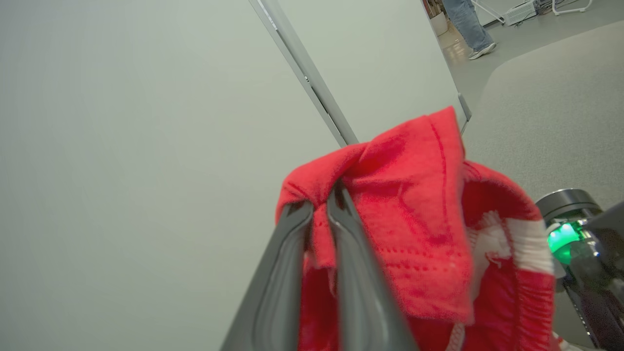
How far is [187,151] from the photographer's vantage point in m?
0.442

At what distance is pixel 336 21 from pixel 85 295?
86.9cm

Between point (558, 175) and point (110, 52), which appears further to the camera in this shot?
point (558, 175)

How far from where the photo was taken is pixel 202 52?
1.547 ft

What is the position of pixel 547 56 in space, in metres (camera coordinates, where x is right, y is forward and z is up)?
(0.866, 0.830, 0.412)

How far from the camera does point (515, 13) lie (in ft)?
9.307

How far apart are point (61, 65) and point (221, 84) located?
0.249 m

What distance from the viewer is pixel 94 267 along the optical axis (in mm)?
341

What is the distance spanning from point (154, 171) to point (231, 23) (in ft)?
1.187

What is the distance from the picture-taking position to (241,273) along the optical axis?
490 mm

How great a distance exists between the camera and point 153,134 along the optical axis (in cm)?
40.7

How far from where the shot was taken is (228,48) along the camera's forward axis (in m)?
0.509

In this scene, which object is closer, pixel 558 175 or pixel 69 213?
pixel 69 213

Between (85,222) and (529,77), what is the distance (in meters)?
1.236

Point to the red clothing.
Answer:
(414,209)

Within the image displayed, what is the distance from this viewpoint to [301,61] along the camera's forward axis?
639 mm

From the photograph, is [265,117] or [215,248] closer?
[215,248]

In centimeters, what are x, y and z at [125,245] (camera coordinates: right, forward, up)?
(-30.6, 36.9, -12.7)
